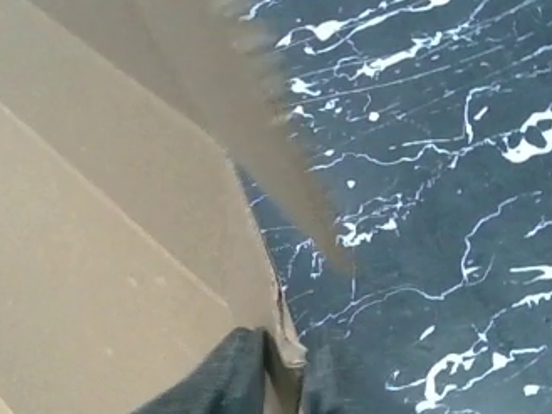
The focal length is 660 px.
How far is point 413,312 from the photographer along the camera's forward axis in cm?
35.0

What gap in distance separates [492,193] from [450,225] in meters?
0.031

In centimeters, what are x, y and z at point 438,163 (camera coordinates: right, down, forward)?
(9.6, -2.5, 38.8)

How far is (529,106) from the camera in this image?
390 millimetres

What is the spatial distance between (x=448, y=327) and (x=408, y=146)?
116 millimetres

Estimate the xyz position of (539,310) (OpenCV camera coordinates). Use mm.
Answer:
(137, 54, 332)

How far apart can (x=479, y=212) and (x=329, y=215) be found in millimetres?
86

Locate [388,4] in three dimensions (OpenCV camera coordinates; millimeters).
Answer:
(76, -136, 454)

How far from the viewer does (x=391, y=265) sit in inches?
14.40

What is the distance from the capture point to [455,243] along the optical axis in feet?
1.187

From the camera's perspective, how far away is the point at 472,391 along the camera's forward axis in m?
0.322

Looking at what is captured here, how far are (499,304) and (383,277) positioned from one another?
64 millimetres

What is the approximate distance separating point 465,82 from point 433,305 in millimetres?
147

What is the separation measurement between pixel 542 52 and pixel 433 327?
0.189 metres

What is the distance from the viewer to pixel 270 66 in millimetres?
455

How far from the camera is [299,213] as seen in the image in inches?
15.59

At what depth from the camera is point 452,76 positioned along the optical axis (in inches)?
16.28

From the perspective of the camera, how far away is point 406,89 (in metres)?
0.418
